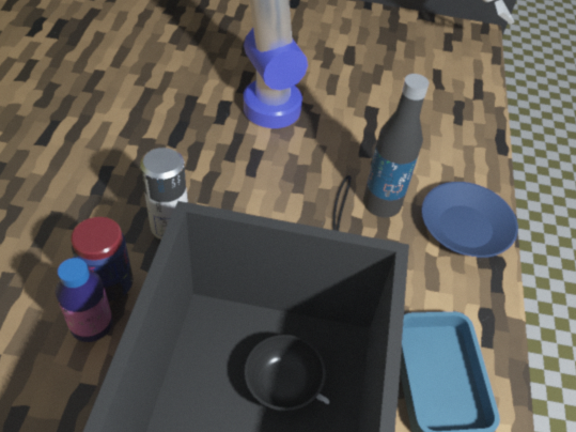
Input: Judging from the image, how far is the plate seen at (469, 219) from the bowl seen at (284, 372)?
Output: Around 37.8 cm
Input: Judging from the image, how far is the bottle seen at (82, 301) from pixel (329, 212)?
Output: Around 37.7 cm
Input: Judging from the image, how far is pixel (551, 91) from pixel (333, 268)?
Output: Around 223.8 cm
